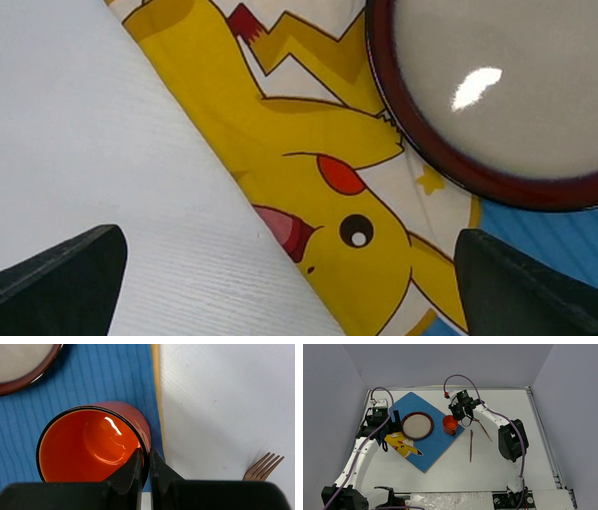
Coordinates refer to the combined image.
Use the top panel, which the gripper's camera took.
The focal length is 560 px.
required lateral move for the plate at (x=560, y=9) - right
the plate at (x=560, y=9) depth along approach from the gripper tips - 18.2 centimetres
